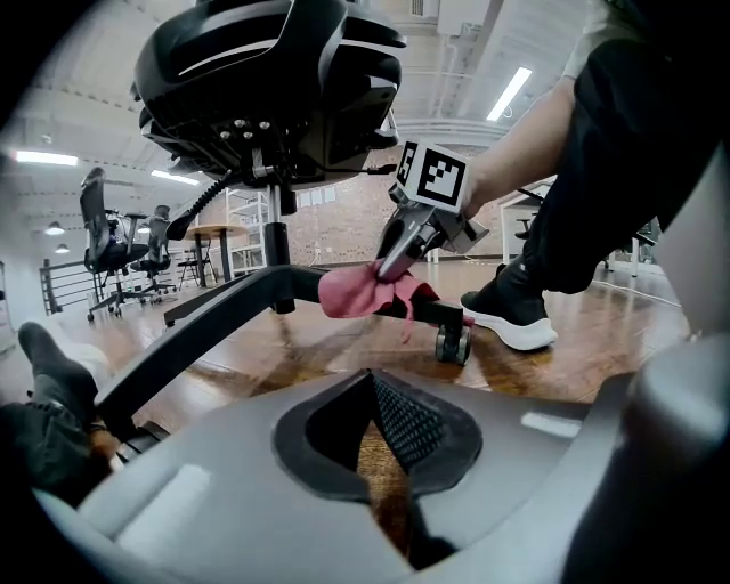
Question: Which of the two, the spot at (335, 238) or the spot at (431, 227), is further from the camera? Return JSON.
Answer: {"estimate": "spot at (335, 238)"}

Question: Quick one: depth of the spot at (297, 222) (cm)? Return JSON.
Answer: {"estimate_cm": 343.1}

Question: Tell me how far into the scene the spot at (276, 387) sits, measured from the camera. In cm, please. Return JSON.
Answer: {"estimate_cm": 21.7}

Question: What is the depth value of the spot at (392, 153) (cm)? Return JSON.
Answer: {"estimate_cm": 300.1}

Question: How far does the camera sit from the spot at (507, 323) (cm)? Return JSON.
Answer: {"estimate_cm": 26.8}

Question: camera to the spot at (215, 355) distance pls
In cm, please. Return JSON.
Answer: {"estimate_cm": 29.0}

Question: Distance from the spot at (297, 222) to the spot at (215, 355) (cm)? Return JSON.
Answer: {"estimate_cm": 367.9}

